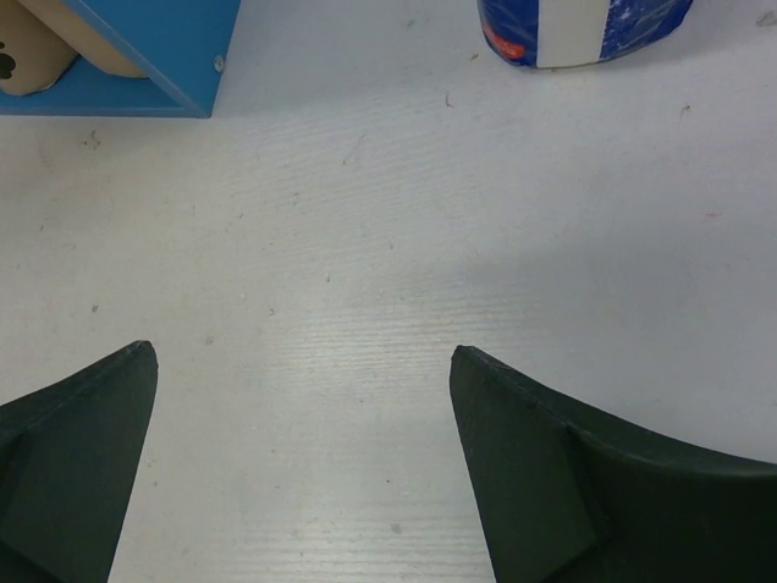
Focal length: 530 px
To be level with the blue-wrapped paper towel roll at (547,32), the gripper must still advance 6.5 inches.
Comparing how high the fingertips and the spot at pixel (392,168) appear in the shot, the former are lower.
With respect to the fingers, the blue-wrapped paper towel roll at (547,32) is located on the right.
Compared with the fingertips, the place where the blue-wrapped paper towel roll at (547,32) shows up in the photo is higher.
